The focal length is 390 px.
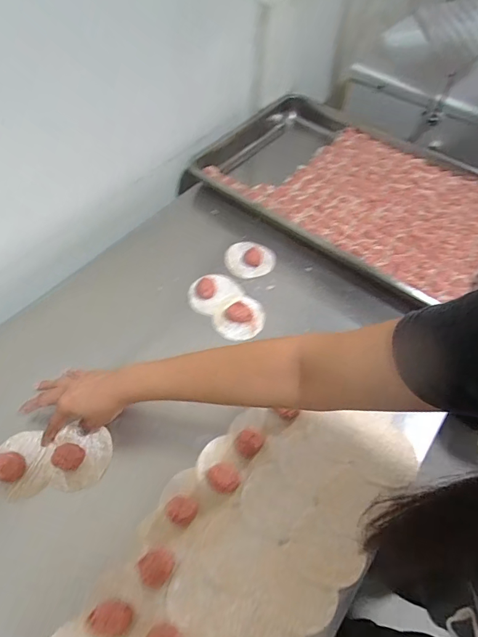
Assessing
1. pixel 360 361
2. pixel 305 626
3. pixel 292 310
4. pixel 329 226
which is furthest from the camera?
pixel 329 226

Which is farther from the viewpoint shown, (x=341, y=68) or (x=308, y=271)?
(x=341, y=68)

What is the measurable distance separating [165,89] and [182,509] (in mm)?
882

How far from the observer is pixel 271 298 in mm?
660

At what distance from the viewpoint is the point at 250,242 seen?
718 millimetres

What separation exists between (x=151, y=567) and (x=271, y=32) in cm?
99.6

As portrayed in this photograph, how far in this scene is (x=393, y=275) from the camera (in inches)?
25.77

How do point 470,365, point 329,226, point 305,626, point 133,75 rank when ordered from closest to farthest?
1. point 470,365
2. point 305,626
3. point 329,226
4. point 133,75

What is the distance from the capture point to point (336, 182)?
2.615 feet

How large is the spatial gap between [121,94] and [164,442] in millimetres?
747

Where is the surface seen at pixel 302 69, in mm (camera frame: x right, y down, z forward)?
(164, -639, 1009)

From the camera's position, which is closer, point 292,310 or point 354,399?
point 354,399

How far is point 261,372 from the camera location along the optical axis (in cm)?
37.0

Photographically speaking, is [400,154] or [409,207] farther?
[400,154]

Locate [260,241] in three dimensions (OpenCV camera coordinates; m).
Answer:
(0.041, -0.144, 0.739)

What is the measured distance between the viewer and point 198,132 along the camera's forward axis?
3.505 ft

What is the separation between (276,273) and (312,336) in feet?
1.13

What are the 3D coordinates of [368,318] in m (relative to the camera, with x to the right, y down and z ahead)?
(0.211, 0.001, 0.641)

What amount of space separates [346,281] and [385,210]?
18.0 cm

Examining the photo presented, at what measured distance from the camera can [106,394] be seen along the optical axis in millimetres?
434

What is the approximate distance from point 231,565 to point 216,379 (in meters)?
0.22

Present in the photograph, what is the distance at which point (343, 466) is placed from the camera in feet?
1.66

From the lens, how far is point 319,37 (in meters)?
0.90
